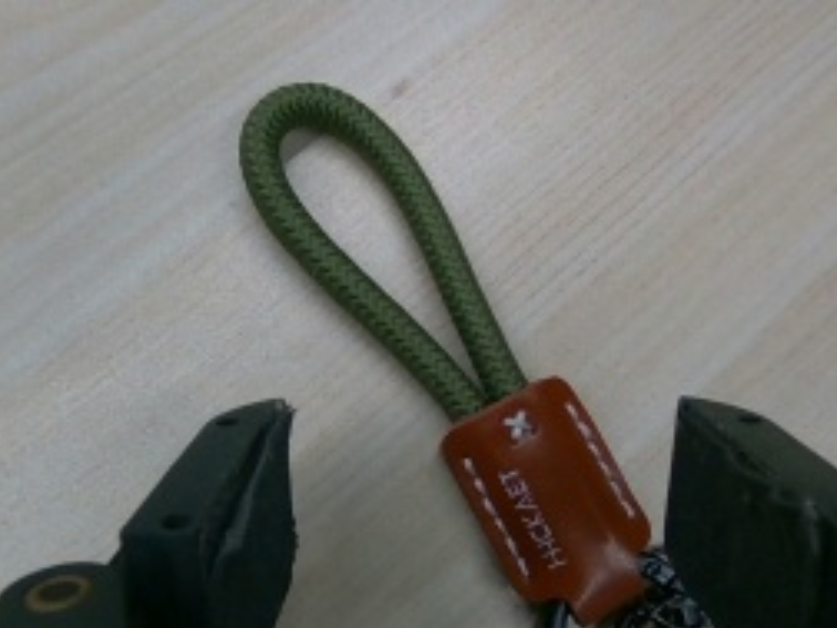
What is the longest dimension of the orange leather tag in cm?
3.9 cm.

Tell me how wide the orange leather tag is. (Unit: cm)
2.4 cm.

